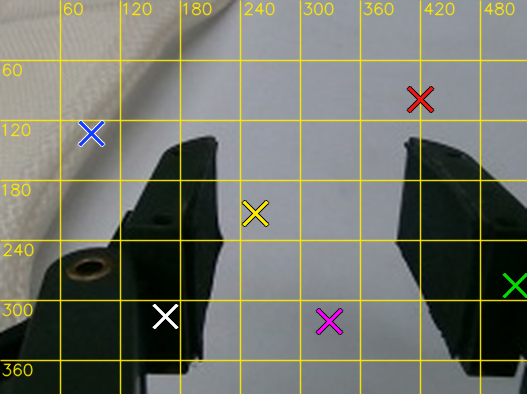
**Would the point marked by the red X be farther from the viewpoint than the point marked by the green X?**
Yes

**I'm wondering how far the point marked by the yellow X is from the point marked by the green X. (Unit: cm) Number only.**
14.7

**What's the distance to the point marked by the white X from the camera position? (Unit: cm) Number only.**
7.8

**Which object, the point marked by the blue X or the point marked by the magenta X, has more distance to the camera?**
point marked by the blue X

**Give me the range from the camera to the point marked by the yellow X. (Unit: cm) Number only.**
21.8

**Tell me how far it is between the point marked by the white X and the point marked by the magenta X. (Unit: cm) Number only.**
11.4

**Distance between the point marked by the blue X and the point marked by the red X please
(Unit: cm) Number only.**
15.3

